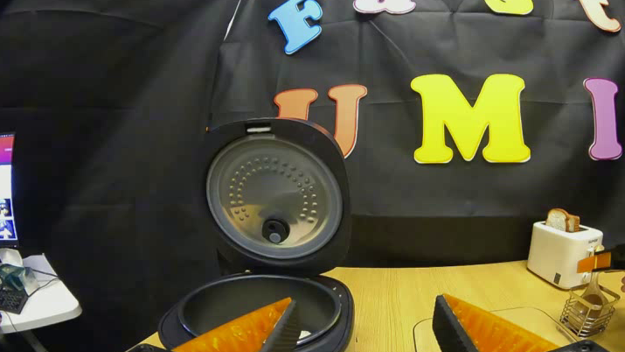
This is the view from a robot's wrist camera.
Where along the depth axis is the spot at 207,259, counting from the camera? That's 0.943 m.
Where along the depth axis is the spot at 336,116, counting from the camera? That's 0.842 m.
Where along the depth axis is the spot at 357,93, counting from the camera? That's 0.813 m.
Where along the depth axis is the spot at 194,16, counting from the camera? That's 0.875 m.
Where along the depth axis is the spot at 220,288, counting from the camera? That's 0.334 m.
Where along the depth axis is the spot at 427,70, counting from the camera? That's 0.711 m.
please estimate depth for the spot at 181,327 The depth is 0.225 m.
